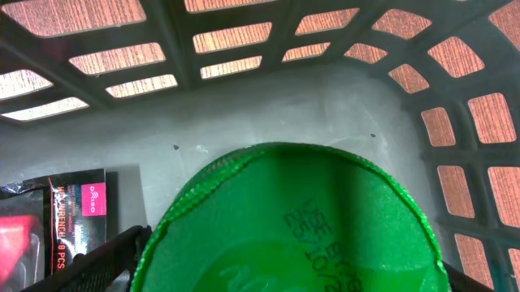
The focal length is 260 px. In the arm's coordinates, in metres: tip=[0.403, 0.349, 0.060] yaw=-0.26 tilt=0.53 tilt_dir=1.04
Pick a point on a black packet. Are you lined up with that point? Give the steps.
Black packet: pixel (66, 212)
Going straight down, the gripper lands at: (257, 239)
Gap right in the image ≈ -0.080 m
Gap up in the image ≈ 0.006 m
Image right, in the arm's axes = (cos(yaw), sin(yaw)) = (cos(-0.26), sin(-0.26)) = (0.966, -0.257)
Image up, in the arm's axes = (-sin(yaw), cos(yaw)) = (0.257, 0.966)
Move = gap right × image right + gap up × image up = -0.080 × (0.966, -0.257) + 0.006 × (0.257, 0.966) = (-0.076, 0.026) m
New position = tip + move = (0.403, 0.349) + (-0.076, 0.026) = (0.327, 0.375) m
Distance to move = √((-0.076)² + 0.026²) = 0.080 m
Lined up (within 0.02 m)? 0.080 ≥ 0.02, so no
